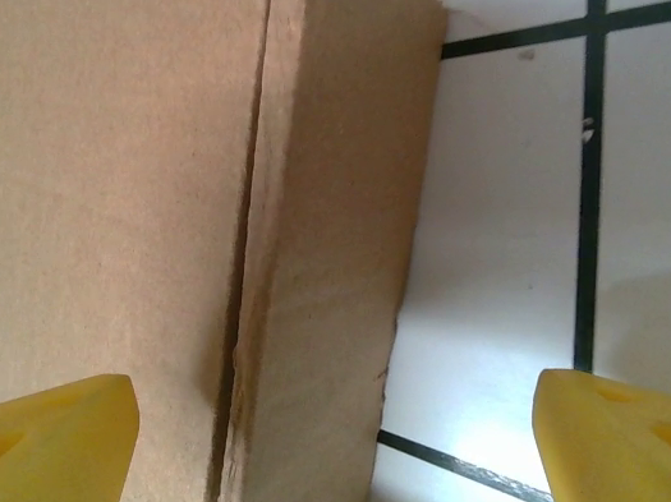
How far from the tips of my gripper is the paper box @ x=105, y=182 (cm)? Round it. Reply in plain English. About 8 centimetres from the paper box @ x=105, y=182.
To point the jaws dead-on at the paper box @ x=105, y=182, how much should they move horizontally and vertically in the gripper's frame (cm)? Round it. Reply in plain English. Move the gripper 6 centimetres left and 2 centimetres up.
